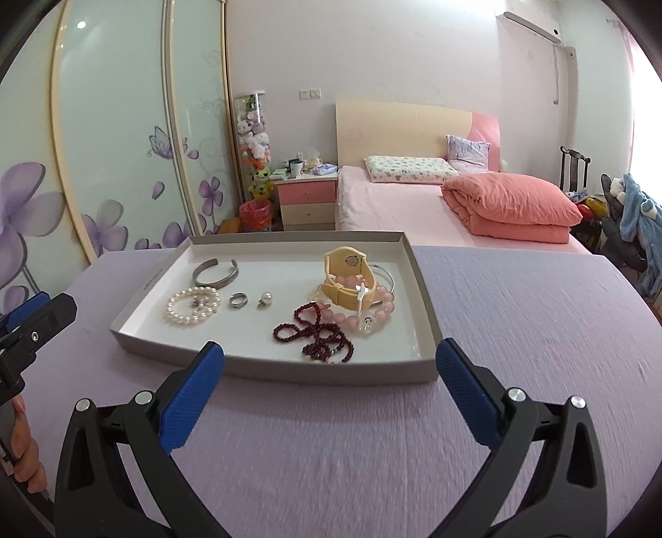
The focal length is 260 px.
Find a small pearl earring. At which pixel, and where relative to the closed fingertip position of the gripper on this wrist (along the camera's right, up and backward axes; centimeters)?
[265, 299], offset (-7.2, 0.3, -14.3)

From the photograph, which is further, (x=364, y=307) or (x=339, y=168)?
(x=339, y=168)

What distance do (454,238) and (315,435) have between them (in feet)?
3.427

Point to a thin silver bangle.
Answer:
(385, 272)

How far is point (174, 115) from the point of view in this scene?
3.409ft

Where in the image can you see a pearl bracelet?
(193, 307)

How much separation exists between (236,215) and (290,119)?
0.940 m

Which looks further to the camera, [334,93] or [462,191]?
[334,93]

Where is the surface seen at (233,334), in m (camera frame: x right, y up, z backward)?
(-0.098, -0.066, -0.240)

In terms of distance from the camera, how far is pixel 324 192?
184.4cm

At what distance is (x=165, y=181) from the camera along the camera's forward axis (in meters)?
1.122

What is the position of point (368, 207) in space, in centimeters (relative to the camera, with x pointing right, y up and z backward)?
(19.5, 32.1, -129.6)

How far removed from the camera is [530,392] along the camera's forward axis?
0.510 ft

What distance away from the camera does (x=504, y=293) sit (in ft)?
0.878

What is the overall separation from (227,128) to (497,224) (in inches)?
80.77

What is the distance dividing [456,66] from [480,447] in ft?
8.202

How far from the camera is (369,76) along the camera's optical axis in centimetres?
161.4

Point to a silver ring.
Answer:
(239, 300)

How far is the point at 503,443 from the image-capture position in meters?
0.042

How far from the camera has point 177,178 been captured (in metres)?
1.223

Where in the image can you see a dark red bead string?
(319, 337)

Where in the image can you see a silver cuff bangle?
[216, 272]

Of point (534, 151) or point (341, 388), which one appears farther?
point (534, 151)
